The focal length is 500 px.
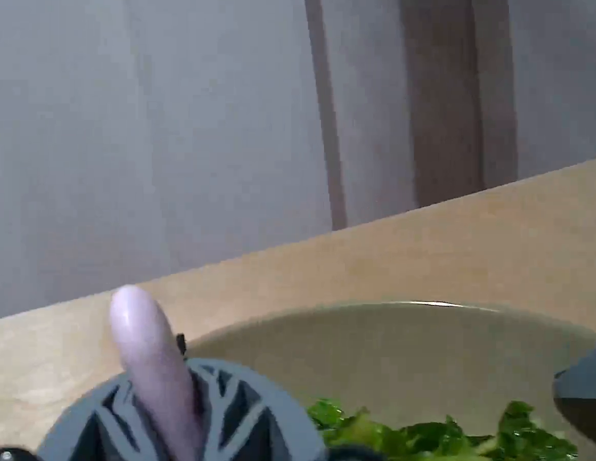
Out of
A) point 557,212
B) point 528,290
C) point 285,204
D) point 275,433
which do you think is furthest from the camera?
point 285,204

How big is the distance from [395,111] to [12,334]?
191.9 centimetres

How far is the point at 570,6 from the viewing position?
2.148 metres

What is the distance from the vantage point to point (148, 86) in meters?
1.533

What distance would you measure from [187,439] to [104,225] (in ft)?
5.668

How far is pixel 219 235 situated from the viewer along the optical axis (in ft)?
5.839

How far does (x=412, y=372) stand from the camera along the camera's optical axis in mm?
244

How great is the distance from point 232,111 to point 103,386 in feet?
5.361

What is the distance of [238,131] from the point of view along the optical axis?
1694mm

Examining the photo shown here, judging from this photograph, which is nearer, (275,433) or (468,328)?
(275,433)

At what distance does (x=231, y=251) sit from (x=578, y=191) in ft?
4.321

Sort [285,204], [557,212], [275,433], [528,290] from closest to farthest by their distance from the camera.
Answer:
[275,433] → [528,290] → [557,212] → [285,204]

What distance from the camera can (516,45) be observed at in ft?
6.798

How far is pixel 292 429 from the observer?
0.092 metres

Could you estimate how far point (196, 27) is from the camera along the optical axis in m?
1.538

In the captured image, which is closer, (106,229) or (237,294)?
(237,294)

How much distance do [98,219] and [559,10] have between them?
81.98 inches

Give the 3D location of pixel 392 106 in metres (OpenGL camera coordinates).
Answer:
(0.401, 0.510, -2.111)

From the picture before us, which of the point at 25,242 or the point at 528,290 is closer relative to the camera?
the point at 528,290

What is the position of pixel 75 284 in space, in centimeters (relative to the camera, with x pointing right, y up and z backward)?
(-79.8, -20.4, -170.9)

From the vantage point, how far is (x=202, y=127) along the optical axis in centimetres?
164.2

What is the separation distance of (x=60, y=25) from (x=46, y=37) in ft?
0.198

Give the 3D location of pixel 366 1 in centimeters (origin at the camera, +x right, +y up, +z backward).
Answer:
(29.0, 89.5, -196.1)
